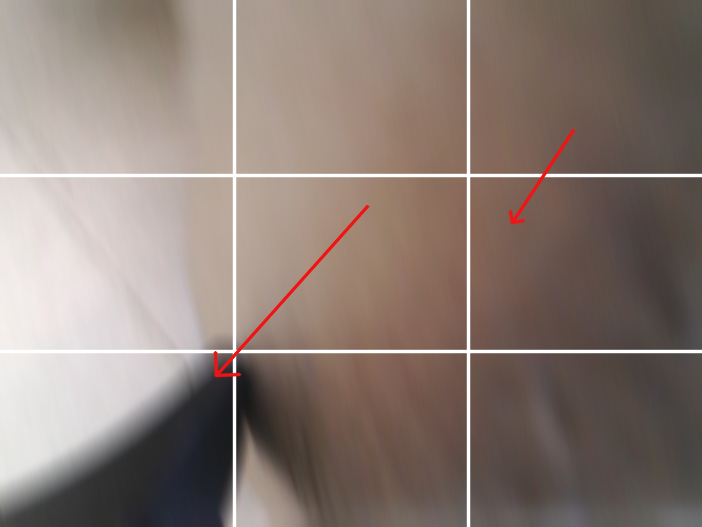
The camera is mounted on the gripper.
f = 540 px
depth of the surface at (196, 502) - 8 cm
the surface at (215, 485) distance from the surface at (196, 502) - 1 cm
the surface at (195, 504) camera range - 8 cm
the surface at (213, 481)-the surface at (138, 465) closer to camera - The surface at (138, 465)
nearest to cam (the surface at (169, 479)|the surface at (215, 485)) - The surface at (169, 479)
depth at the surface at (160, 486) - 7 cm
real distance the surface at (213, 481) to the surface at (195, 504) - 1 cm
